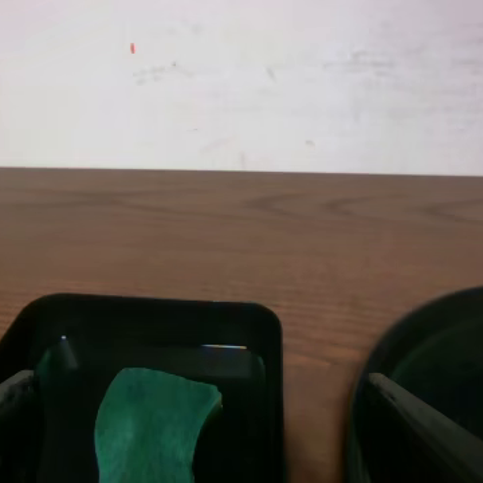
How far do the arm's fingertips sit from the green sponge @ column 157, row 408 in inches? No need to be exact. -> approx. 7 inches
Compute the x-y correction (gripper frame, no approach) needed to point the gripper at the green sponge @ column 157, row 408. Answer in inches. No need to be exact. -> 1 inch to the left; 5 inches down
